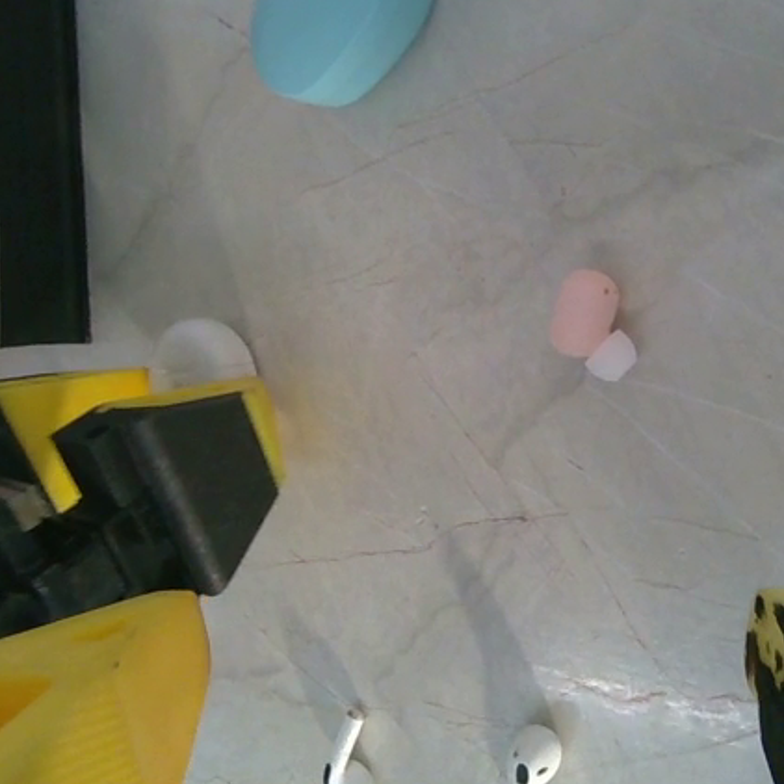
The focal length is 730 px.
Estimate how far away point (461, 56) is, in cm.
20.2
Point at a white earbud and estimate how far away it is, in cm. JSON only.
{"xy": [535, 758], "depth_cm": 20.1}
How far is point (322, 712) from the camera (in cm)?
25.8
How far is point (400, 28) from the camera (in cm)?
19.8
